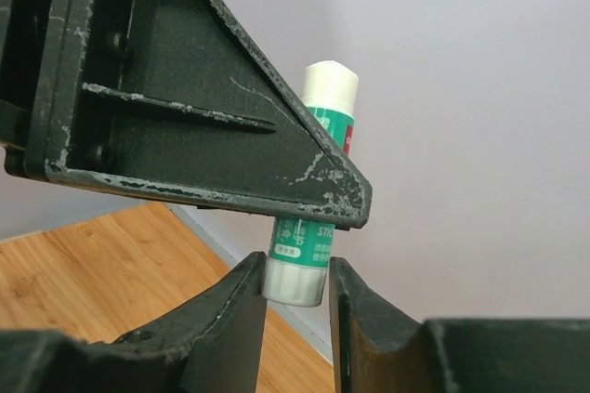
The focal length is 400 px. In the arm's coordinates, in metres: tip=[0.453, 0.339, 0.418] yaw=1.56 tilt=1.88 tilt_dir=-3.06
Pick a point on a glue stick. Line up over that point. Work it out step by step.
Glue stick: at (298, 255)
Going straight down, the gripper lands at: (296, 262)
Offset right in the picture ≈ -0.004 m
Offset up in the picture ≈ -0.023 m
Picture right, in the arm's axes = (cos(yaw), sin(yaw)) = (cos(1.56), sin(1.56)) = (0.011, 1.000)
Picture up, in the arm's axes = (-sin(yaw), cos(yaw)) = (-1.000, 0.011)
Move = offset right × picture right + offset up × picture up = -0.004 × (0.011, 1.000) + (-0.023) × (-1.000, 0.011) = (0.023, -0.004) m
Target = tip + move = (0.453, 0.339) + (0.023, -0.004) = (0.476, 0.335) m
Length of the move = √(0.023² + (-0.004)²) = 0.023 m
Lined up to begin with (within 0.02 m)? 0.023 ≥ 0.02, so no
